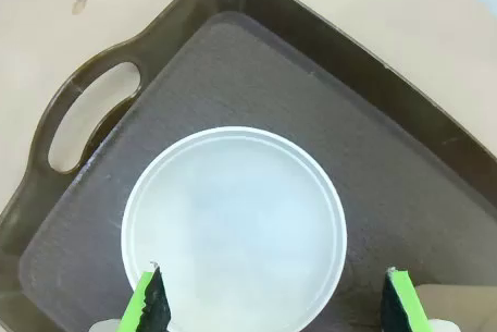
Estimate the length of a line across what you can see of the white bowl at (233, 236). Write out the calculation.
Physical size ≈ 11.6 cm
Opposite edges: (161, 152), (310, 323)
Size in the image = sqrt((310 - 161)^2 + (323 - 152)^2) = 227 px
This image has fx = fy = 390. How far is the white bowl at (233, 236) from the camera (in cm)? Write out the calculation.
Depth = focal length * physical size / size in the image = 390 * 11.6 / 227 = 19.9 cm
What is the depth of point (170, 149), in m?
0.198
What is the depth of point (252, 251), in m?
0.215
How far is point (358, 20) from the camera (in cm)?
28.4
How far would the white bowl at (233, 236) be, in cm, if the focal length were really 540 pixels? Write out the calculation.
Depth = focal length * physical size / size in the image = 540 * 11.6 / 227 = 27.6 cm
